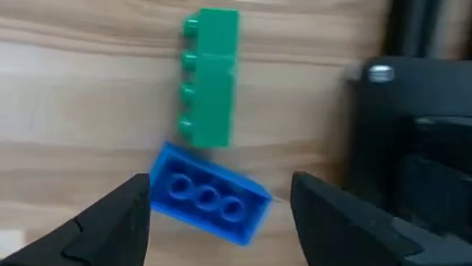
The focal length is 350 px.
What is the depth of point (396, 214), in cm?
19.1
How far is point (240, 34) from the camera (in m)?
0.192
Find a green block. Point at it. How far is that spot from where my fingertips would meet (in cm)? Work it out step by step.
Where the fingertips would meet: at (225, 186), depth ≈ 10.9 cm
Green block: at (210, 27), depth ≈ 15.8 cm
Ahead = object depth − fingertip depth = 15.8 − 10.9 = 4.9 cm
Right of the fingertips ≈ -0.2 cm
Down from the fingertips ≈ -6.2 cm
Straight-line distance = √(ahead² + right² + down²) = √(4.9² + (-0.2)² + (-6.2)²) = 7.9 cm
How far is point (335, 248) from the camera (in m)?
0.079
